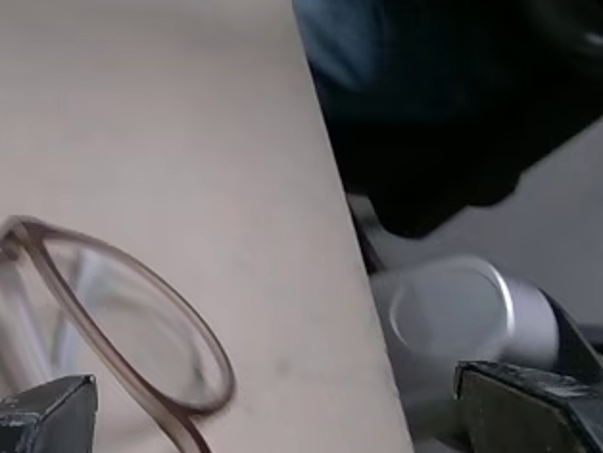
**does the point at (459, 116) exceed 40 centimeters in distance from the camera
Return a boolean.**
True

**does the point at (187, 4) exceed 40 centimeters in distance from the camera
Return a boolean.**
False

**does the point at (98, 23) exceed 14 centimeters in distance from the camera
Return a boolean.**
True

